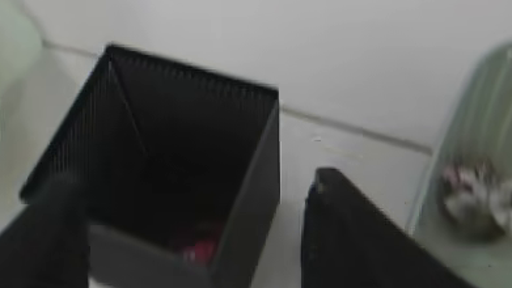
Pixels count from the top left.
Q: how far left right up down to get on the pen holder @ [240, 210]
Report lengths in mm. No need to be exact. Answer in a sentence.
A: To face the pen holder @ [240, 210] head-on, the hand should translate 18 millimetres to the right and 66 millimetres down.
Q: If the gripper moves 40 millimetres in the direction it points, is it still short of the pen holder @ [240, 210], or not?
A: yes
